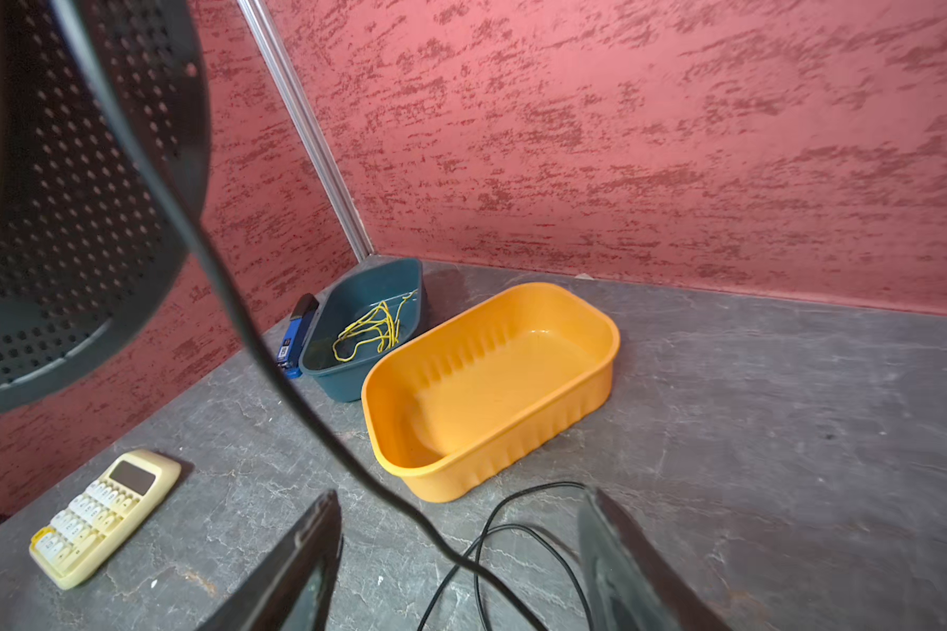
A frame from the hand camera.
Left or right of the gripper: the blue tray at column 332, row 378?
(1) left
(2) right
Answer:
(1)
Could you estimate how far the empty orange tray at column 530, row 439 is from the fingertips of the gripper?
(1) 11.7 centimeters
(2) 23.4 centimeters
(3) 5.9 centimeters
Answer:
(2)
